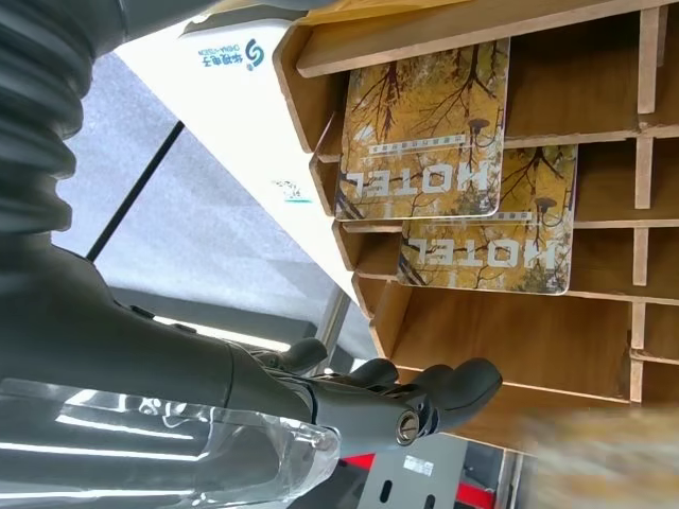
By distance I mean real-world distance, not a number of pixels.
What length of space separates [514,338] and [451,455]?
94.5 centimetres

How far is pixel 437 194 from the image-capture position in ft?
0.44

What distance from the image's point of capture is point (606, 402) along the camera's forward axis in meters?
0.19

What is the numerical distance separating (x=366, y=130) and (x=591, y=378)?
0.398 ft

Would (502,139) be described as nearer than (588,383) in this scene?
Yes

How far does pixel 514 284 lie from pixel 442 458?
100.7 centimetres

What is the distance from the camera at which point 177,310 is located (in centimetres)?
318.7

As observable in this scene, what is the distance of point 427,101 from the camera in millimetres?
141

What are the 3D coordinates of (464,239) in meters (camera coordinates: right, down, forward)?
(0.039, -0.005, 0.146)

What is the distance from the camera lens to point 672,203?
11.7cm

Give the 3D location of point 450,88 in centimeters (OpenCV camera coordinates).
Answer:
(3.3, -4.9, 13.7)

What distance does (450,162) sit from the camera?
13.3cm

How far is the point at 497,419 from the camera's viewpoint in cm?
20.3

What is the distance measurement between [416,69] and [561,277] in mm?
76

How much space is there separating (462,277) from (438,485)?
0.99 m

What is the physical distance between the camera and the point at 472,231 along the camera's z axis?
145mm

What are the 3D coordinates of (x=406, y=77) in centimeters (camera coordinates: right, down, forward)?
(2.1, -5.5, 14.7)

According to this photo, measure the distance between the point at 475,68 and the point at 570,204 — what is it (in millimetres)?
48

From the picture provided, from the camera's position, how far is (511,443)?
0.19 metres

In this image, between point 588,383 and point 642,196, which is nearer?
point 642,196
